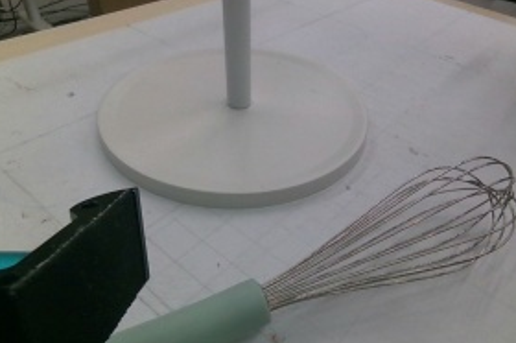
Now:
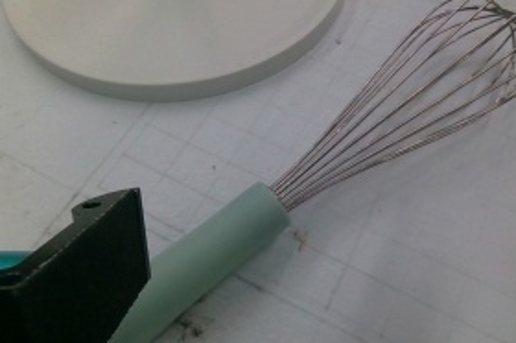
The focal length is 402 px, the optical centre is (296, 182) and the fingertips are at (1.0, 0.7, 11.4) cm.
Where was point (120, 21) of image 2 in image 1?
[179, 139]
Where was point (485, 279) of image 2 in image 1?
out of view
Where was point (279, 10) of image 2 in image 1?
[305, 155]
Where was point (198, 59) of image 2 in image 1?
[230, 178]
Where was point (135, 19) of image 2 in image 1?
[191, 140]
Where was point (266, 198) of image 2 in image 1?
[254, 293]
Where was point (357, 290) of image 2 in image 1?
out of view
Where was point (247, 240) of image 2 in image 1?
[228, 327]
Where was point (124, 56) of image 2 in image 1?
[174, 164]
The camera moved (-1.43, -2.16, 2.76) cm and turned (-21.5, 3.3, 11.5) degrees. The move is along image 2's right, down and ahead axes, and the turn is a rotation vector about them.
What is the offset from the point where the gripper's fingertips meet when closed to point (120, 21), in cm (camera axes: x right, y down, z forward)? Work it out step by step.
Same point in image 1: (179, 139)
Lens distortion: small, but the parallax is too slight for a reliable depth
Depth by eye ≈ 22.0 cm
Right of the camera = (x − centre x) × depth / focal length = (120 − 296) × 22.0 / 402 = -9.6 cm
Down from the camera = (y − centre y) × depth / focal length = (21 − 182) × 22.0 / 402 = -8.8 cm
Offset = (right, down, depth) − fingertips = (-9.6, -8.8, 22.0) − (1.0, 0.7, 11.4) = (-10.6, -9.5, 10.6) cm
Between the fingers? no
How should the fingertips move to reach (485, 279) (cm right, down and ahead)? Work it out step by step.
Same point in image 1: out of view, so can't triangulate
Depth by eye ≈ 16.9 cm
Right of the camera = (x − centre x) × depth / focal length = (485 − 296) × 16.9 / 402 = 7.9 cm
Down from the camera = (y − centre y) × depth / focal length = (279 − 182) × 16.9 / 402 = 4.1 cm
Offset = (right, down, depth) − fingertips = (7.9, 4.1, 16.9) − (1.0, 0.7, 11.4) = (6.9, 3.4, 5.5) cm
Between the fingers? no
